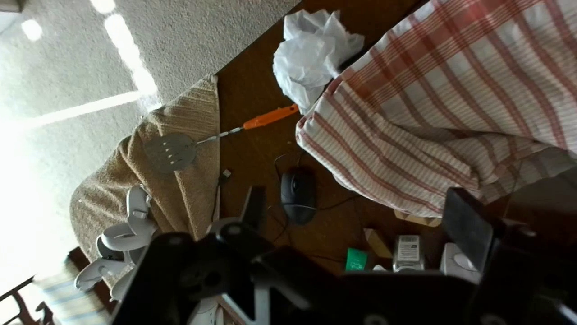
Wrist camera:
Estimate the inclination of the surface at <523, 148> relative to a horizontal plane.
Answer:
11 degrees.
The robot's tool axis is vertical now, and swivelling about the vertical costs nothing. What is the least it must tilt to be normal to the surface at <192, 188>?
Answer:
29 degrees.
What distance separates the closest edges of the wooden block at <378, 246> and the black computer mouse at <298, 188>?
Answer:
8.8 cm.
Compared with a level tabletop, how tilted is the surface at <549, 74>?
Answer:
21 degrees.
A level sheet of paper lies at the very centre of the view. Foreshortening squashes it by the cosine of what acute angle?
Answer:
29 degrees.
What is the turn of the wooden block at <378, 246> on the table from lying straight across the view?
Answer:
49 degrees.
